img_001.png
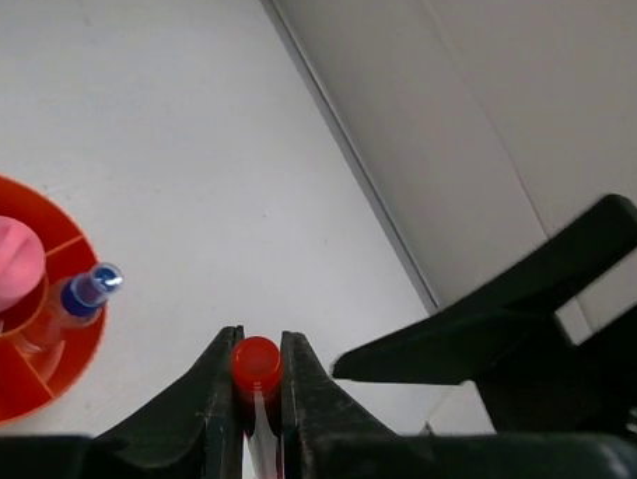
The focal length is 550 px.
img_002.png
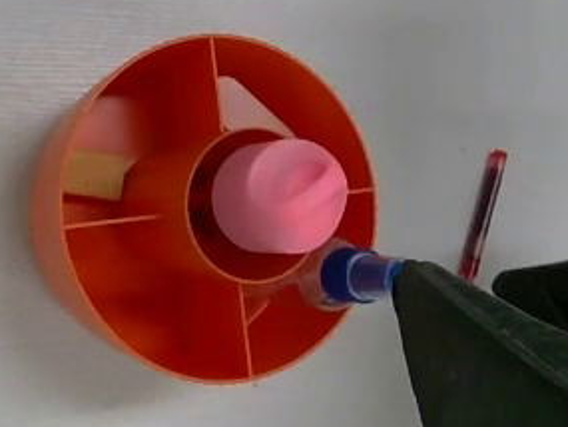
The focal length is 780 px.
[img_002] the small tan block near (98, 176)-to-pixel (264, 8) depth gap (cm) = 9.0
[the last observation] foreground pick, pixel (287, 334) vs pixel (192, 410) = pixel (287, 334)
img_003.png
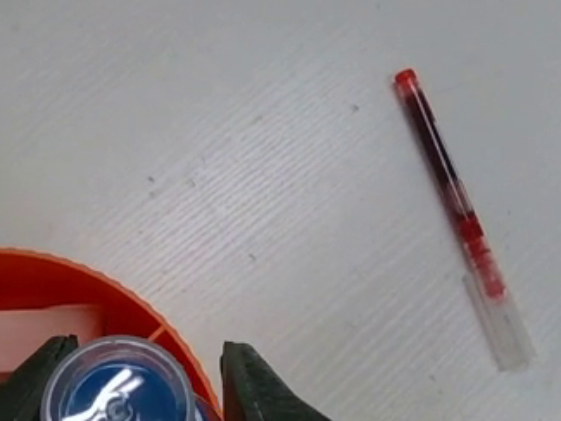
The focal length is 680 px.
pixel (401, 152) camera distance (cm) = 32.5
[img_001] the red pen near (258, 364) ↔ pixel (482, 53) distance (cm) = 64.6
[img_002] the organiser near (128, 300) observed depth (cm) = 37.5
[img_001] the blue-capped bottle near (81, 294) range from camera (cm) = 28.3
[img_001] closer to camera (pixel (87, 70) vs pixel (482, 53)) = pixel (87, 70)
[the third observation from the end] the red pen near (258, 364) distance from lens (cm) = 10.8
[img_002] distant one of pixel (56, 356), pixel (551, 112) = pixel (551, 112)
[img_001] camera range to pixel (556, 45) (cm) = 62.6
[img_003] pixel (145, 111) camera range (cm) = 31.7
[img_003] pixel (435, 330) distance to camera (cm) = 30.1
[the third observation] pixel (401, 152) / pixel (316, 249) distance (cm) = 6.1
